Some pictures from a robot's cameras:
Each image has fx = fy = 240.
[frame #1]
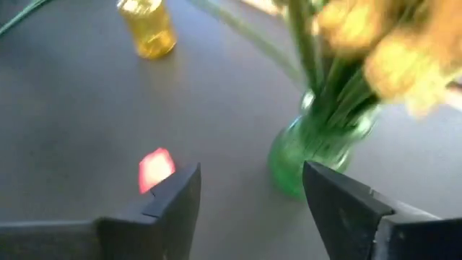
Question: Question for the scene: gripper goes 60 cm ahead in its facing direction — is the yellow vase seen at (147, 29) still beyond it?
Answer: Nope.

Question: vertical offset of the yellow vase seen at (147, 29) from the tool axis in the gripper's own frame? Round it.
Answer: Up: 7 cm.

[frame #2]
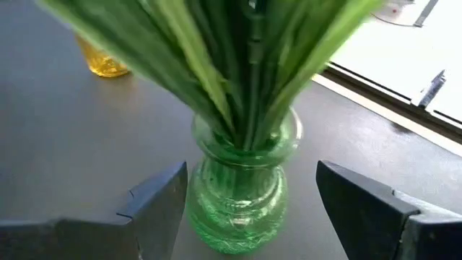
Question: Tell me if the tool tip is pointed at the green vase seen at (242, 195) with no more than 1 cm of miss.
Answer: Nope.

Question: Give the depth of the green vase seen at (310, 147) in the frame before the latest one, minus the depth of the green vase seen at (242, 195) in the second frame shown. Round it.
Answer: 6 cm.

